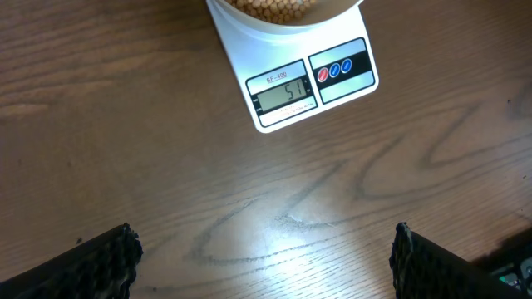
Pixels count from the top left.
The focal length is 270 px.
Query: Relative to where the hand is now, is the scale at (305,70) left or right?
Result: Right for the scale at (305,70).
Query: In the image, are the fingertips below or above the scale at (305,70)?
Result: The fingertips appear below the scale at (305,70) in the image.
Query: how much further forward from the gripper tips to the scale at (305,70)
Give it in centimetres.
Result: Approximately 22.9 cm.
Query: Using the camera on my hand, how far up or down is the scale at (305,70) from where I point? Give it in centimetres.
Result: Move 2.1 cm up.
